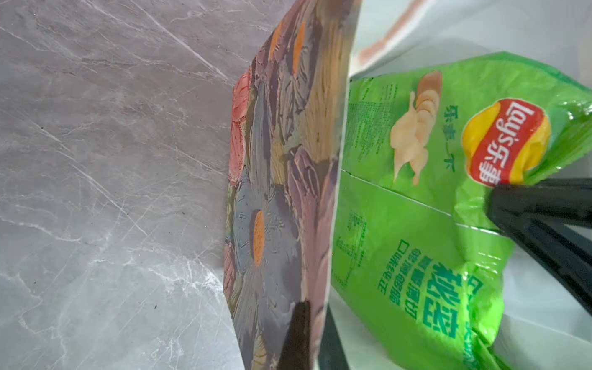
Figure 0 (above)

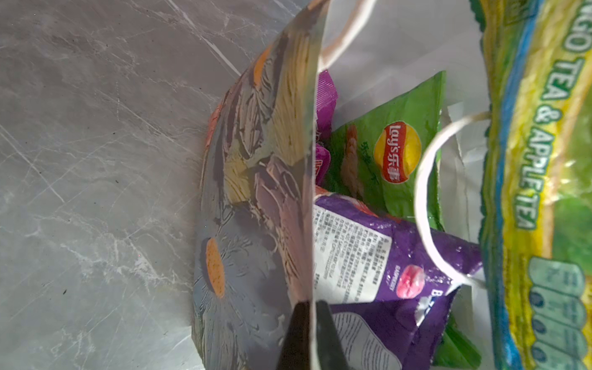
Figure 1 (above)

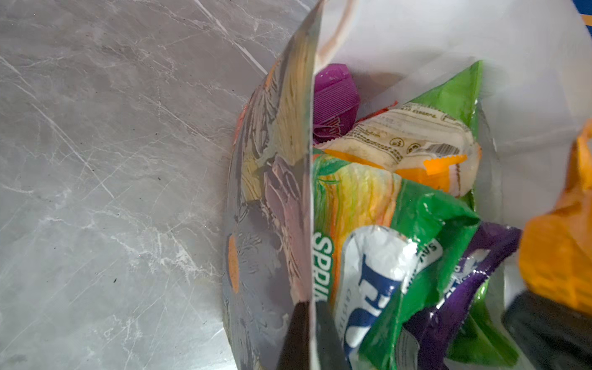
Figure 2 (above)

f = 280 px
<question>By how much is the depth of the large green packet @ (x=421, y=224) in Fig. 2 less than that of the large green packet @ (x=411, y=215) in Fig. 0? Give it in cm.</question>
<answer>5.8 centimeters</answer>
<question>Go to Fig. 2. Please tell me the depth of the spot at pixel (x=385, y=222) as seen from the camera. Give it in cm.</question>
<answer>Roughly 10.8 centimeters</answer>
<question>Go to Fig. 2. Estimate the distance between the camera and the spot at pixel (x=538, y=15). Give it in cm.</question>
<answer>Roughly 12.3 centimeters</answer>
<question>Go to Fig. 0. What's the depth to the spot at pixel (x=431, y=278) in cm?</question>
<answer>Roughly 14.5 centimeters</answer>
